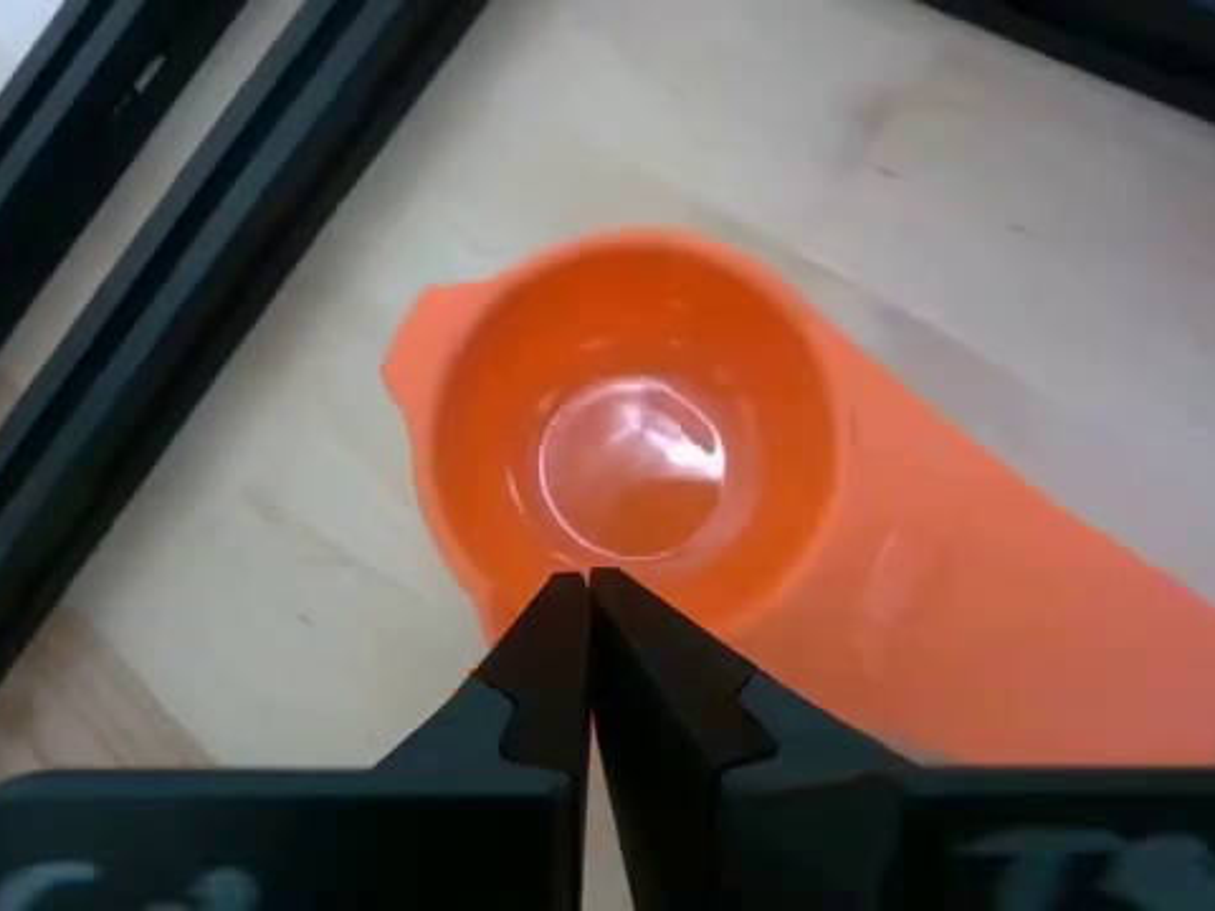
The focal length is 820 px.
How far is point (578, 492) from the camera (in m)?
0.14
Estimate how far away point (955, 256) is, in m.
0.14
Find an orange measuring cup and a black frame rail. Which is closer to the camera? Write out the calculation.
Orange measuring cup: pixel (664, 431), depth ≈ 13.6 cm
Black frame rail: pixel (315, 112), depth ≈ 15.7 cm
Comparison: 13.6 < 15.7
Closer to the camera: orange measuring cup
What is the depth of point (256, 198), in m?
0.16
